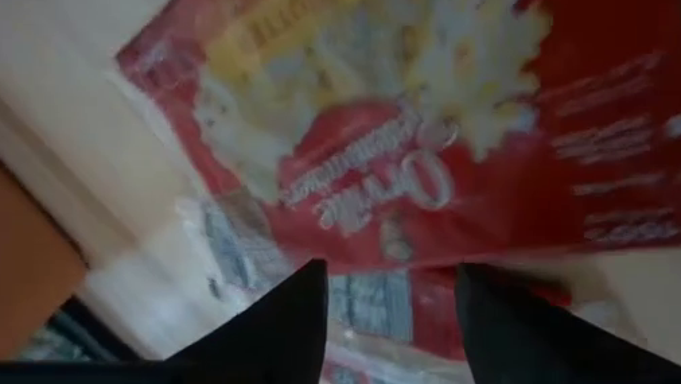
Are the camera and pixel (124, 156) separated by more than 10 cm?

Yes.

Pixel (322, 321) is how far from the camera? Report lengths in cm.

9.1

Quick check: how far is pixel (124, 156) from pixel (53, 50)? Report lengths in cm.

5.2

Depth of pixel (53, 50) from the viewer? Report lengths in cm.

19.3

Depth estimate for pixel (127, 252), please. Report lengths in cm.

28.9

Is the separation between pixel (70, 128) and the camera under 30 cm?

Yes.

